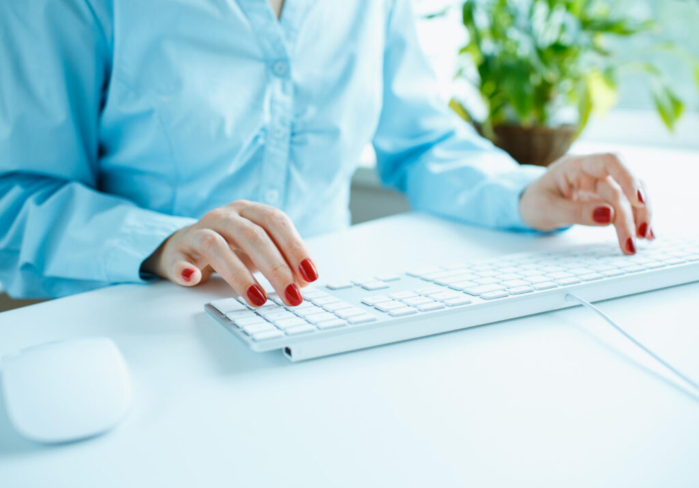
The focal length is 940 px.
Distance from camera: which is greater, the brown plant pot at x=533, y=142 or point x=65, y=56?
The brown plant pot at x=533, y=142 is further.
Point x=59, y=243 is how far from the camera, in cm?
About 94cm from the camera.
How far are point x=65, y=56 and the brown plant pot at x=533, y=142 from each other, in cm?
roughly 79cm
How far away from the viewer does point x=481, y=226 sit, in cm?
Around 110cm.
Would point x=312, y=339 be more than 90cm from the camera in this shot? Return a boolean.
false
